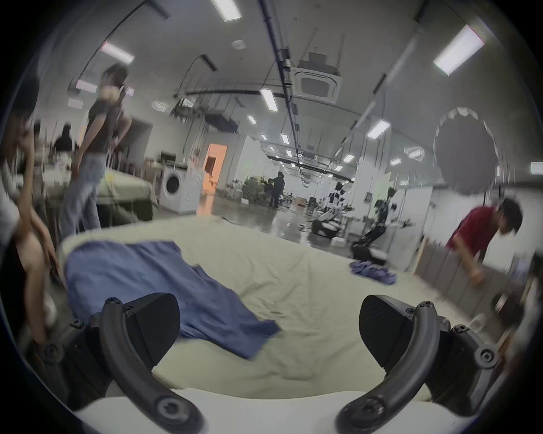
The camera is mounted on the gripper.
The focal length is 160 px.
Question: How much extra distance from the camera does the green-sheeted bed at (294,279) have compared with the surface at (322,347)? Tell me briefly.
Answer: 1.1 ft behind.

